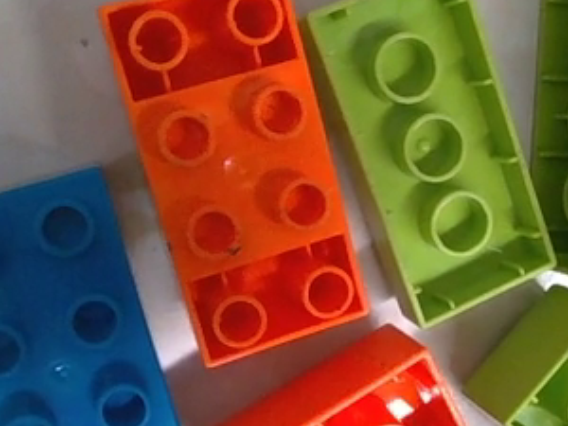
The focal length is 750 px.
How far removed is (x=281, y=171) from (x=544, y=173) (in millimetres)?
64

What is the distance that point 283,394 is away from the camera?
0.147 m

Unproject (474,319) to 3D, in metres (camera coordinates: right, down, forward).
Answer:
(0.041, 0.023, 0.162)

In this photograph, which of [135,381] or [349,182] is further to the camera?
[349,182]

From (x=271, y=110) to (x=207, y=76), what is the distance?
0.012 meters

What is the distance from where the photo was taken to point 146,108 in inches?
4.82

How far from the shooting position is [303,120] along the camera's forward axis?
0.125 m

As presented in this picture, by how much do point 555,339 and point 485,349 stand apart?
19 mm

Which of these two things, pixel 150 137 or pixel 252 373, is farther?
pixel 252 373

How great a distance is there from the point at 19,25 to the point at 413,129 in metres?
0.074

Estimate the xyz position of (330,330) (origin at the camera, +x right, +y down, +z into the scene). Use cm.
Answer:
(1.0, 2.4, 15.3)

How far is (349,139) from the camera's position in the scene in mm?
138

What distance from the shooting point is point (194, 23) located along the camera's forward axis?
12.6 cm

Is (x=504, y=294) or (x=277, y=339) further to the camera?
(x=504, y=294)

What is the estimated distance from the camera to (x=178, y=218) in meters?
0.125

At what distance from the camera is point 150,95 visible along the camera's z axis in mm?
126

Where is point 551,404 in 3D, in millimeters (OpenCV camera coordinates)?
(54, 38, 148)

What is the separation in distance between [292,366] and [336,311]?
0.028 metres

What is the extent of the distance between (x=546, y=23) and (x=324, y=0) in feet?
0.156

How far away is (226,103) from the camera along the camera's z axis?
0.125 meters

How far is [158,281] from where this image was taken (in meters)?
0.145
